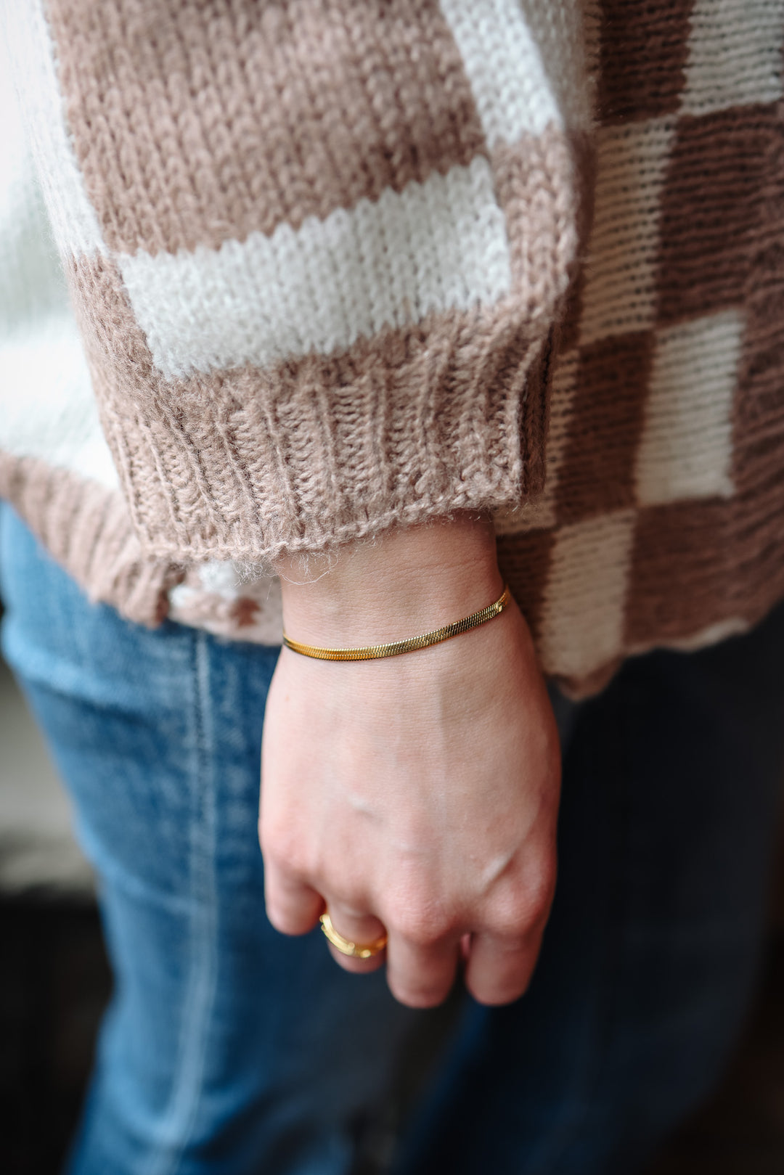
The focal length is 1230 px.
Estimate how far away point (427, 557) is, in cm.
32.0
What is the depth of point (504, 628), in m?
0.336
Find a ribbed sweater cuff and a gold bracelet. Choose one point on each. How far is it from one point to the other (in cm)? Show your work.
Ribbed sweater cuff: pixel (316, 431), depth: about 30.8 cm
Gold bracelet: pixel (408, 643), depth: about 32.5 cm
Gap across the image: about 5.8 cm
Depth gap = 32.5 - 30.8 = 1.7 cm
Distance = sqrt(gap across the image^2 + depth gap^2) = sqrt(5.8^2 + 1.7^2) = 6.0 cm
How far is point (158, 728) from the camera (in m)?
0.415
